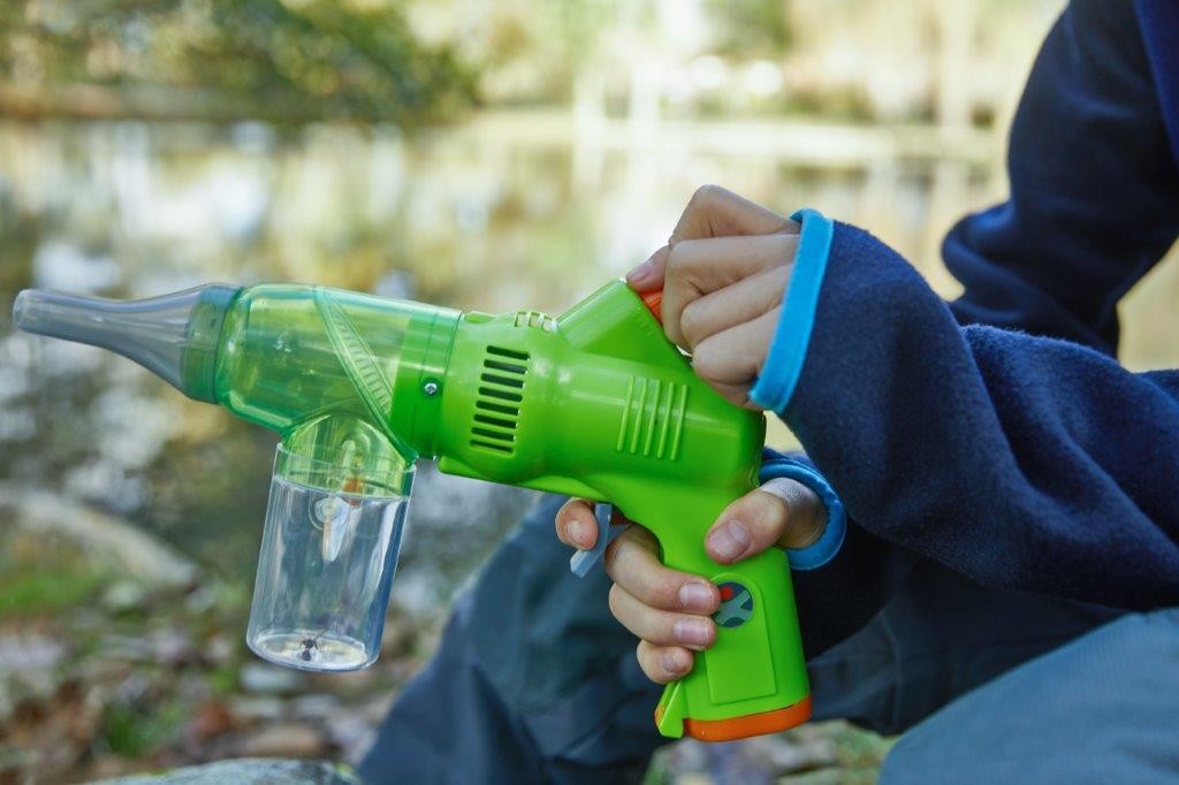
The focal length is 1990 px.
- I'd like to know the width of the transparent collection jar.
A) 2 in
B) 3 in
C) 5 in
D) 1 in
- A
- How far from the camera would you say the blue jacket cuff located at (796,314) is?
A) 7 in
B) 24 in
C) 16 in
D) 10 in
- B
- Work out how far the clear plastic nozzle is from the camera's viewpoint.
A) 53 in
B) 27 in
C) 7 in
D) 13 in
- B
